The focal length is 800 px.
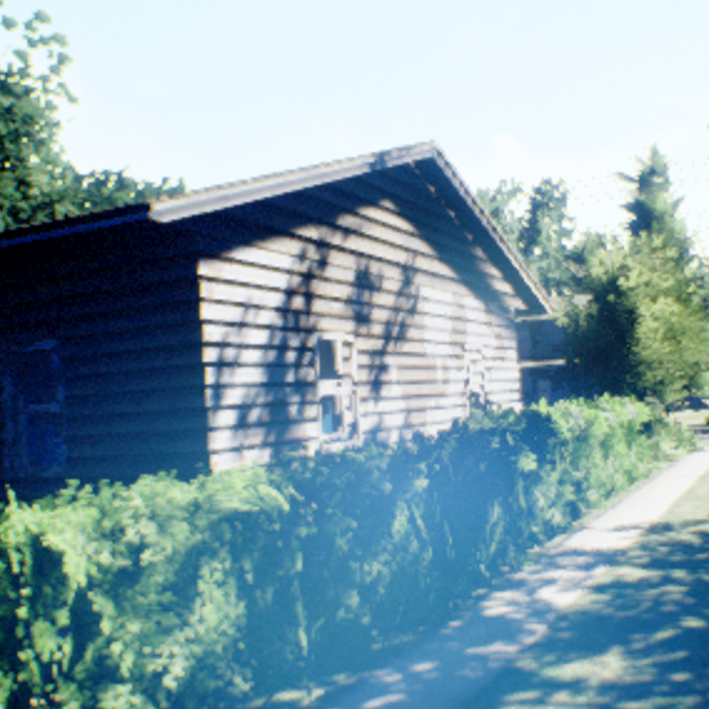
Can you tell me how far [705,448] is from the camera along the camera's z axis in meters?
28.2

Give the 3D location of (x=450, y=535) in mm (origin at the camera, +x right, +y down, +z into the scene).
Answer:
(1233, 2264, 9839)

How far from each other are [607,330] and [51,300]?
1470 centimetres

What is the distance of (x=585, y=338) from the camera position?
68.4 feet

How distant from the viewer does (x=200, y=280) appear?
882 centimetres

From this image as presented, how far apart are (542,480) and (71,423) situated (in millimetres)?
7238

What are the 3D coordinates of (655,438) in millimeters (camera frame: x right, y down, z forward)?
(9312, 2579, 23575)

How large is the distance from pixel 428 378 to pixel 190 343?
5.50 meters

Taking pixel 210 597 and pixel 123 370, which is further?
pixel 123 370

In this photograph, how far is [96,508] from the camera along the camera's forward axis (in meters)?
5.72

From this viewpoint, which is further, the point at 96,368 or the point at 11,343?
the point at 11,343

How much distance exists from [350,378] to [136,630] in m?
5.80

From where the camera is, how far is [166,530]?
20.5ft

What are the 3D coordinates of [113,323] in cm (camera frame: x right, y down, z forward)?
(-265, -34, 944)

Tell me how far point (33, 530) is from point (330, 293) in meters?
6.17

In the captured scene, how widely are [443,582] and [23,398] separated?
12634mm

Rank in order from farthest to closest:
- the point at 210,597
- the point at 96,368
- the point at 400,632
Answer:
1. the point at 96,368
2. the point at 400,632
3. the point at 210,597

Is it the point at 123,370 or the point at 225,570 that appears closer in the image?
the point at 225,570

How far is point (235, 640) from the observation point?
6.66m

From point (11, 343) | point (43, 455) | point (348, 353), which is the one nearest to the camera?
point (11, 343)

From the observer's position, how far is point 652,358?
21255mm

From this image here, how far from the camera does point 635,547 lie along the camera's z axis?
463 inches

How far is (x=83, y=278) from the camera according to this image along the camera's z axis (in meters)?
9.69
